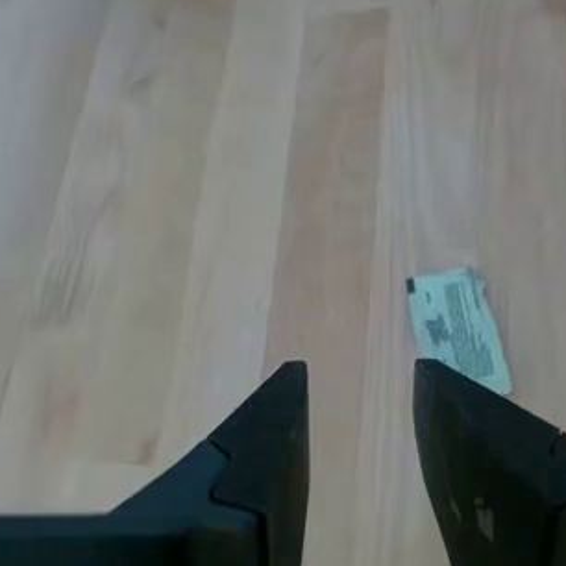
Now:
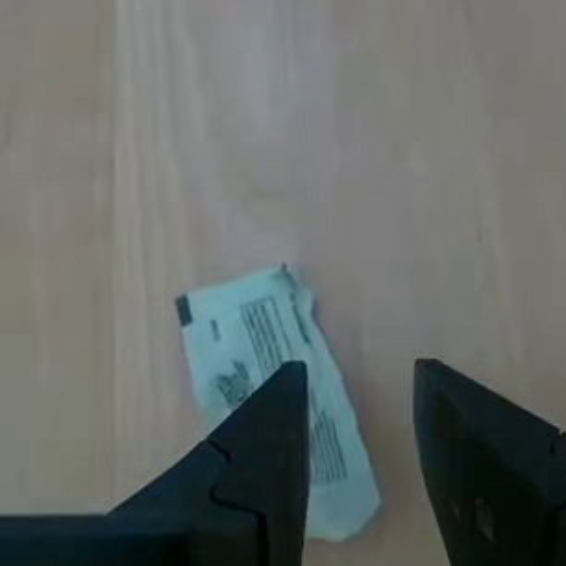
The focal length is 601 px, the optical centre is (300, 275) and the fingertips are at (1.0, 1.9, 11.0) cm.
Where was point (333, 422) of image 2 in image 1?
[489, 349]
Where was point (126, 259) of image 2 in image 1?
[380, 256]
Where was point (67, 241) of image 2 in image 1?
[347, 244]
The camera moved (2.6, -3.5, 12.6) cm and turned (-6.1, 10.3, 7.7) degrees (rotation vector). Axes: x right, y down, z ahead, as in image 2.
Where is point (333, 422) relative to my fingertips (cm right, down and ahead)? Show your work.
Same point in image 1: (489, 349)
Lens distortion: small
Corrected for the turn = (489, 349) rotated by (6.1, -10.3, -7.7) degrees = (379, 265)
Disparity in y = 265 − 422 = -157 px
Pixels from centre = 265 − 275 = -10 px
Depth = (focal length × move down − pixels from centre × move ahead) ÷ disparity = (601 × (-3.5) − (-10) × 12.6) ÷ (-157) = (-2103.5 − (-126)) ÷ (-157) = -1977.5 ÷ (-157) = 12.6 cm
Right of the camera = (x − centre x) × depth ÷ focal length = (333 − 300) × 12.6 ÷ 601 = 0.7 cm
Down from the camera = (y − centre y) × depth ÷ focal length = (422 − 275) × 12.6 ÷ 601 = 3.1 cm
Offset = (right, down, depth) − fingertips = (0.7, 3.1, 12.6) − (1.0, 1.9, 11.0) = (-0.3, 1.2, 1.6) cm
Between the fingers? maybe
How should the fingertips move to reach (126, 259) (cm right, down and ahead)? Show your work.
Same point in image 1: (380, 256)
Lens distortion: small
Corrected for the turn = (380, 256) rotated by (6.1, -10.3, -7.7) degrees = (264, 189)
Disparity in x = 264 − 126 = 138 px
Pixels from centre = 264 − 300 = -36 px
Depth = (focal length × move right − pixels from centre × move ahead) ÷ disparity = (601 × 2.6 − (-36) × 12.6) ÷ 138 = (1562.6 − (-453.6)) ÷ 138 = 2016.2 ÷ 138 = 14.6 cm
Right of the camera = (x − centre x) × depth ÷ focal length = (126 − 300) × 14.6 ÷ 601 = -4.2 cm
Down from the camera = (y − centre y) × depth ÷ focal length = (259 − 275) × 14.6 ÷ 601 = -0.4 cm
Offset = (right, down, depth) − fingertips = (-4.2, -0.4, 14.6) − (1.0, 1.9, 11.0) = (-5.2, -2.3, 3.6) cm
Between the fingers? no
